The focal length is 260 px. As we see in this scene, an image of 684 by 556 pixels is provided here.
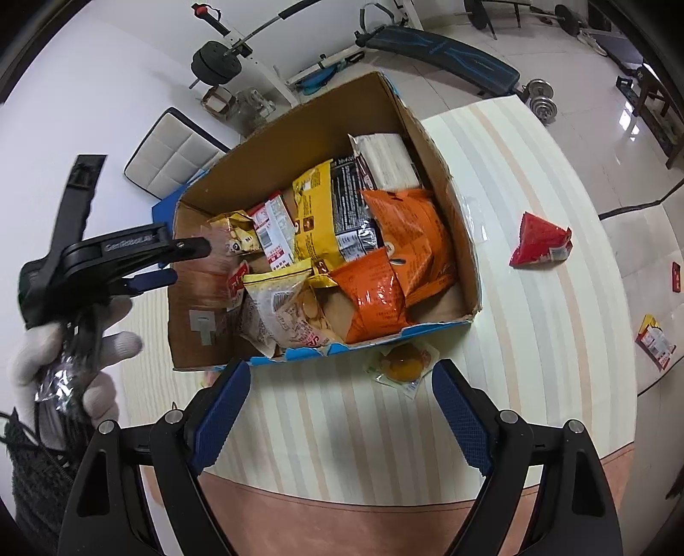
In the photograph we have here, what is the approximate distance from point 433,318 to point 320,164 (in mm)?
240

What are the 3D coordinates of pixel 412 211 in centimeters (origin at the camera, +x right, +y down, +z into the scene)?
(5.8, -6.7, 21.8)

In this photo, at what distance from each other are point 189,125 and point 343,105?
801 mm

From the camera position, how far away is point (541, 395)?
200 mm

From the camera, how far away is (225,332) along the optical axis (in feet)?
1.162

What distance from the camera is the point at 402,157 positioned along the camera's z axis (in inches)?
10.06

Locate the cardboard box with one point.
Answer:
[453, 201]

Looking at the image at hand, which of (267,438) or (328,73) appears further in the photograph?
(328,73)

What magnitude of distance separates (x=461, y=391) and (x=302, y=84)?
6.366ft

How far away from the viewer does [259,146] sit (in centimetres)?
28.8

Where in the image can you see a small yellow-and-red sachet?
(656, 342)

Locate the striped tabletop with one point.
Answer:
[492, 180]

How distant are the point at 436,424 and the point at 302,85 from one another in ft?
6.351

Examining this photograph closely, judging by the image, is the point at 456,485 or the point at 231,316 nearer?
the point at 456,485

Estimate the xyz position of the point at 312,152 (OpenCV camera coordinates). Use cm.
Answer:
(-4.5, -18.0, 31.4)

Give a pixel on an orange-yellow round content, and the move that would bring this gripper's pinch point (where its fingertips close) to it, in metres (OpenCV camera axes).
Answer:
(402, 366), offset (0.060, 0.048, 0.144)

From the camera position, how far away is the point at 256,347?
33.1 centimetres

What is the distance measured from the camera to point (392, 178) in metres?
0.253

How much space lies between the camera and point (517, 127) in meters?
0.242

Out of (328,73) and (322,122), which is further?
(328,73)

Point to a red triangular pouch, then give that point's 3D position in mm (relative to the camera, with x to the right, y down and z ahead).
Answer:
(541, 242), at (187, -44, 199)

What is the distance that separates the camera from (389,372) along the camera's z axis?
0.916ft
